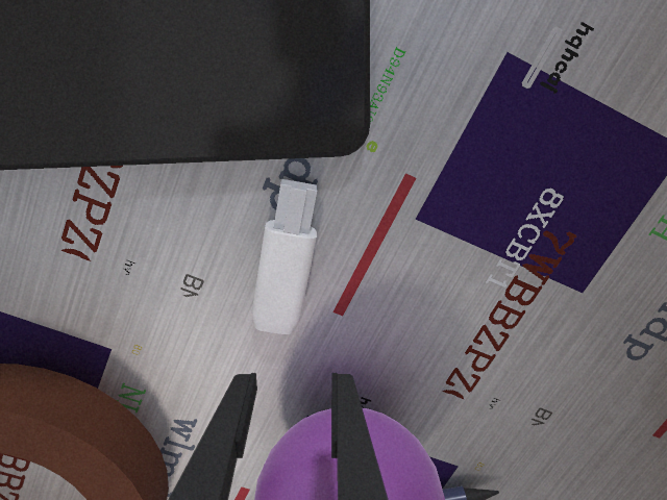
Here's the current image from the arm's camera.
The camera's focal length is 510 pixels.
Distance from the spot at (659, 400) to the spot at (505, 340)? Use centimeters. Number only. 7.5
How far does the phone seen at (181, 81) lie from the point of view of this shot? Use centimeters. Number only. 14.6
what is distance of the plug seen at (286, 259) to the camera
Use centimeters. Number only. 16.5
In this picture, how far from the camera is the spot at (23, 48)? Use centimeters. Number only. 14.1
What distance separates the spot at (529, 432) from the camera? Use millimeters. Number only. 213
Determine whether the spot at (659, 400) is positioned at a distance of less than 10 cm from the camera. nope
